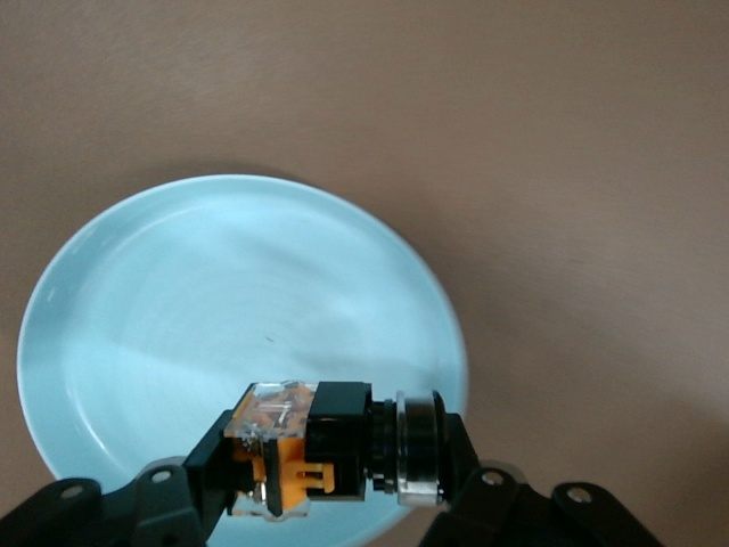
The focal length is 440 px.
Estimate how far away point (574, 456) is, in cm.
23.4
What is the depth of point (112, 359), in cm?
19.4
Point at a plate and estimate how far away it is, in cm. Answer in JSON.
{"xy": [211, 285], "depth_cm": 19.0}
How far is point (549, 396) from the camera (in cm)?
22.3
